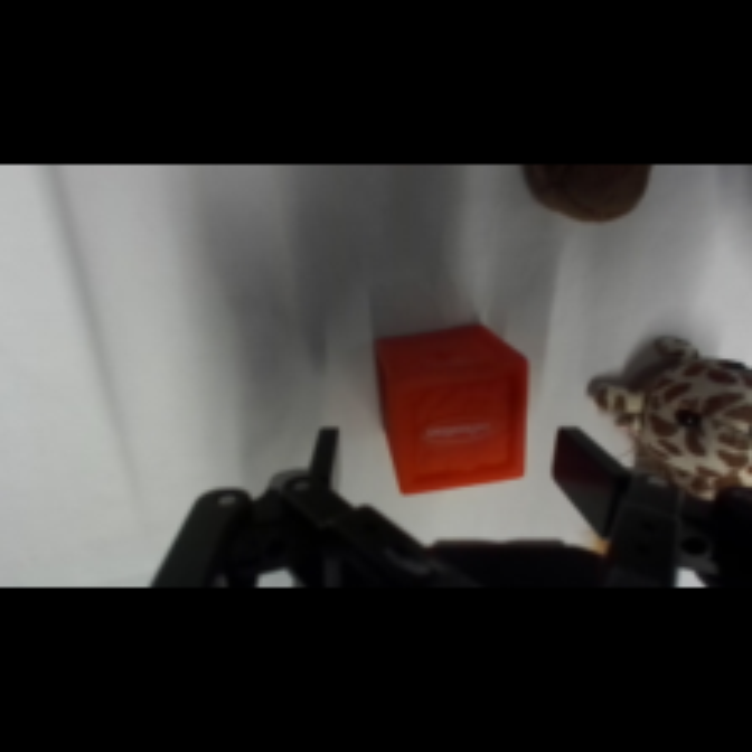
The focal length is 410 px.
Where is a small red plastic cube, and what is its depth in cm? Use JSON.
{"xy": [451, 407], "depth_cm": 15.8}
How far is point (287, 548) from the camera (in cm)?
10.1
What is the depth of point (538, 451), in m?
0.229
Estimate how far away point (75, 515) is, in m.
0.223
